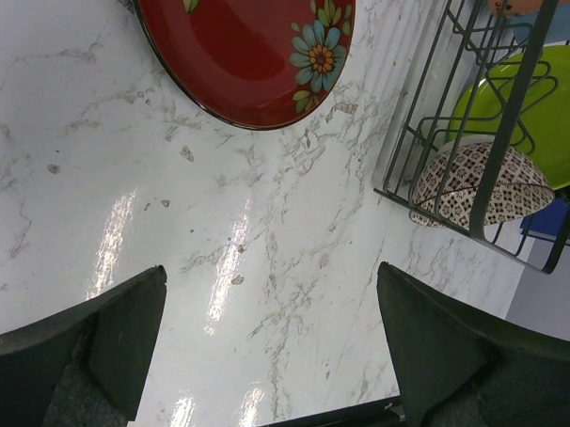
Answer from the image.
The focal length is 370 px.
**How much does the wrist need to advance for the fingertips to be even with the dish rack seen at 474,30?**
31.5 cm.

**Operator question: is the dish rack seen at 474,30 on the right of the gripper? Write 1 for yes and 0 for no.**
1

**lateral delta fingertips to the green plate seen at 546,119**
Right: 26.6 cm.

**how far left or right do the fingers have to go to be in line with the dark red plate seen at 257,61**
Left: 0.9 cm.

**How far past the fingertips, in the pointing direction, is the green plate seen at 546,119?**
22.5 cm.

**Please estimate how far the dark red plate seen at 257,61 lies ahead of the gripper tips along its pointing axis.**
15.4 cm.

